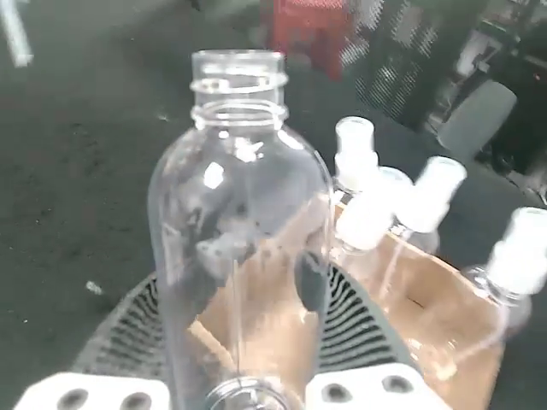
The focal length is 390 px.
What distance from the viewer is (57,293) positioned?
27.9 cm

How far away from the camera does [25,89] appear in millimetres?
411

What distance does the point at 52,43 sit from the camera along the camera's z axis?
0.468 metres

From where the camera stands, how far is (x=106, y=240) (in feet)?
1.009

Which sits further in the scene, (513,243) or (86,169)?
(86,169)

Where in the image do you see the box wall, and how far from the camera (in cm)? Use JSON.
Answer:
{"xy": [427, 299], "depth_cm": 27.7}

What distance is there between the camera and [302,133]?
1.323ft

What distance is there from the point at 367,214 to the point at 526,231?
7.3 centimetres

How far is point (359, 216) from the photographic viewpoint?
0.632ft

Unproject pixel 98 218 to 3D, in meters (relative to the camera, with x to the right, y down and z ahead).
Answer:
(-0.139, 0.013, 0.319)

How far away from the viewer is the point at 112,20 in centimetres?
51.0

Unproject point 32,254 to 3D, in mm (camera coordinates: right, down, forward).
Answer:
(-179, 40, 295)

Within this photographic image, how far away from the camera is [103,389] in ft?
0.317

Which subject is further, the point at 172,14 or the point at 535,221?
the point at 172,14

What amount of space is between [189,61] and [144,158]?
166mm

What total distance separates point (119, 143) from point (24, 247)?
0.125m

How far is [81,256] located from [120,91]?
0.667 feet

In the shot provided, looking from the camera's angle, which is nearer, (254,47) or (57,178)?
(57,178)
